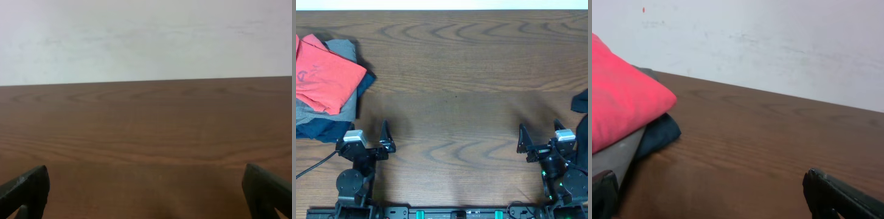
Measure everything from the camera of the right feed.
* **forward distance from fingertips along the approach axis to the grey garment seen at (606, 161):** 3.7 inches
* **the grey garment seen at (606, 161) side relative to gripper (left/right):** left
